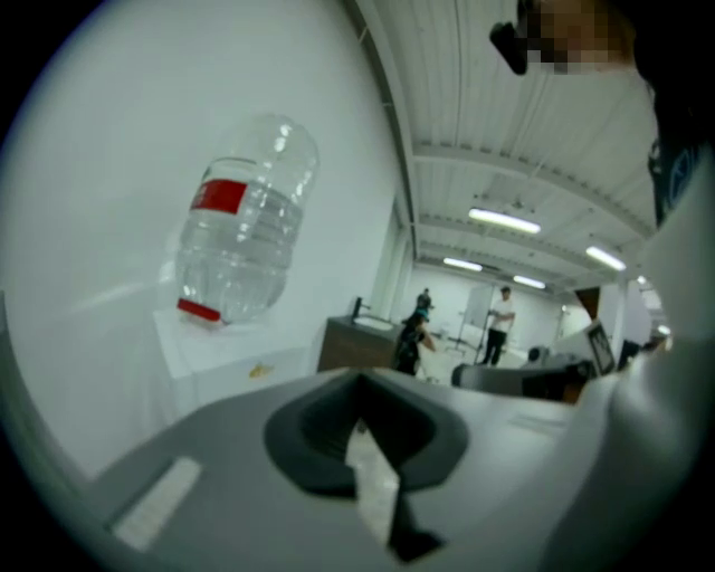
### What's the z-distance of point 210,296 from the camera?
23.4cm.

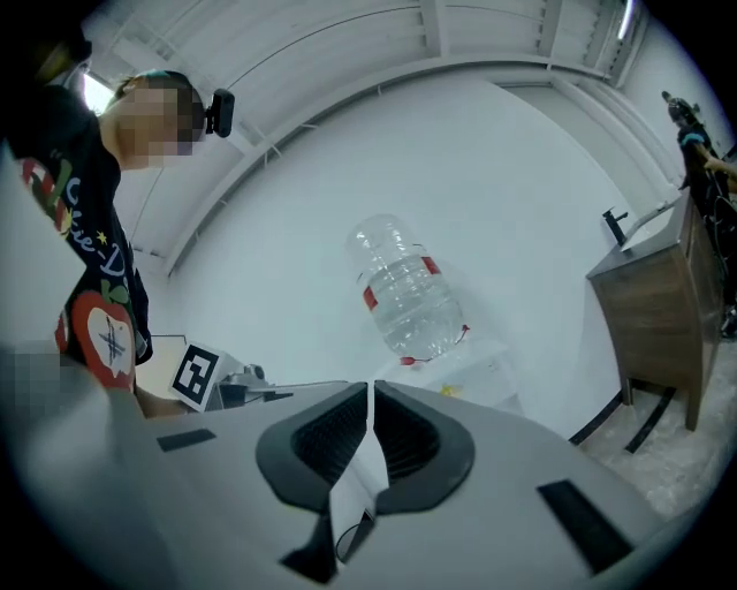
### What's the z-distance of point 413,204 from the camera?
53.3cm.

